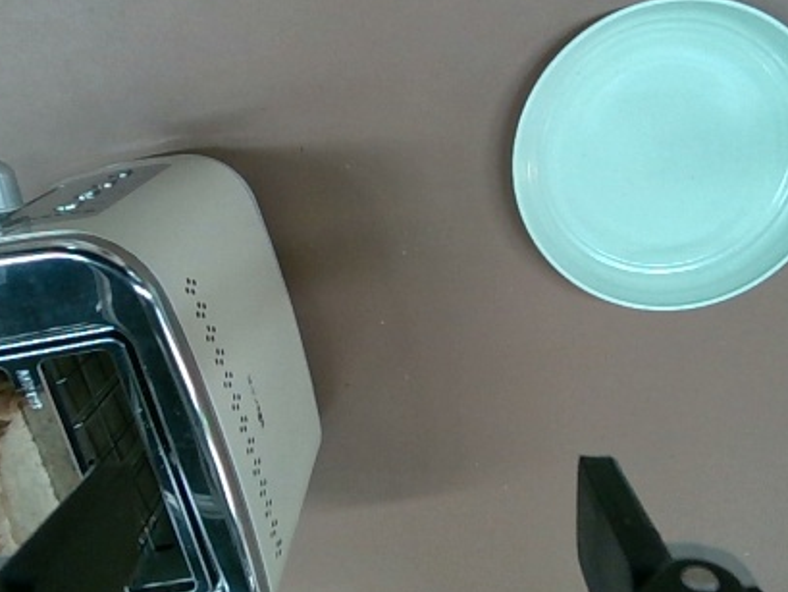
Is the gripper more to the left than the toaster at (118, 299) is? no
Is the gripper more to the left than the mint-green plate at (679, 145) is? yes
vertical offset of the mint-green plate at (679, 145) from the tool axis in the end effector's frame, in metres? up by 0.065
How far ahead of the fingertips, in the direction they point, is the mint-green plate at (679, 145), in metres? 0.316
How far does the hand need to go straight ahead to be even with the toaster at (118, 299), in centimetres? 16.4
